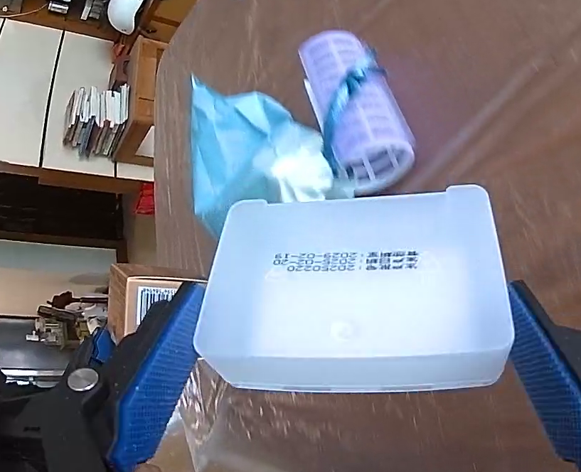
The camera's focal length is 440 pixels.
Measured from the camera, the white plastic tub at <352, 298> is 104 millimetres away.
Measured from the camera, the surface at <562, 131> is 116 millimetres away.
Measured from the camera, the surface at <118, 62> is 1931 millimetres away.
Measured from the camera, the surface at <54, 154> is 1778 millimetres away.
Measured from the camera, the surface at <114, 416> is 74 millimetres away.
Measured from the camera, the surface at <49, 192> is 3010 millimetres away.
